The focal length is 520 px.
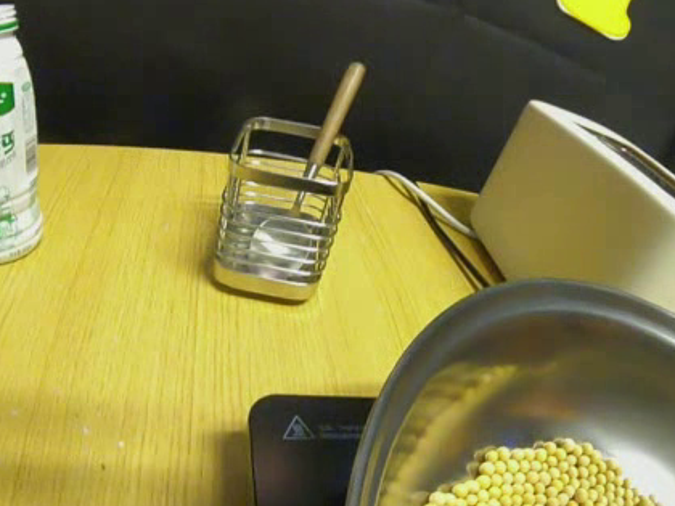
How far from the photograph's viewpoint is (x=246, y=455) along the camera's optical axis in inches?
9.16

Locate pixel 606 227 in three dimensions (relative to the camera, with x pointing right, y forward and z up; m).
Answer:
(0.190, 0.330, 0.029)

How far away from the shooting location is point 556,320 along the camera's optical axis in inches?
8.46

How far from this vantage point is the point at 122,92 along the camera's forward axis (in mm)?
548

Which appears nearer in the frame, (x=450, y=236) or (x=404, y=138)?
(x=450, y=236)

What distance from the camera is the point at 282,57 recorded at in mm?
577

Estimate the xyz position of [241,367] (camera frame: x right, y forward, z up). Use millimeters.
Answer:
(-55, 288, -75)

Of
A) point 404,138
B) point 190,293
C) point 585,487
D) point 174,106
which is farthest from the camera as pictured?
point 404,138

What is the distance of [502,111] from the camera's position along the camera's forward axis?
680 millimetres

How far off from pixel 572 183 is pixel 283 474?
1.062 ft

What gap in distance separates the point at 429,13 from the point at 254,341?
0.51 metres

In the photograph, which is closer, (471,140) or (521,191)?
(521,191)

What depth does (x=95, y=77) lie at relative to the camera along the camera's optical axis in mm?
525

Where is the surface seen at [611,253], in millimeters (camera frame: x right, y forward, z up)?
(189, 321, 9)

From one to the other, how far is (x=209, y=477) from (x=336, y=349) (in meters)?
0.13

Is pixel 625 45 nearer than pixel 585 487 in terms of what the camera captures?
No

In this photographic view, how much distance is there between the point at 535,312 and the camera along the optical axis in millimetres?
208

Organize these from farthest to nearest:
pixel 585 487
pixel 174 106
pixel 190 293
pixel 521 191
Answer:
pixel 174 106 → pixel 521 191 → pixel 190 293 → pixel 585 487

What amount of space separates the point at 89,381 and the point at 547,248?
1.129 feet

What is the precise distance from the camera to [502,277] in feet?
1.48

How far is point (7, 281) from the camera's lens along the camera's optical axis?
0.30 m

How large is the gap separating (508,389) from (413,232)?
279 mm

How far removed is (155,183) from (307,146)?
24.0 cm
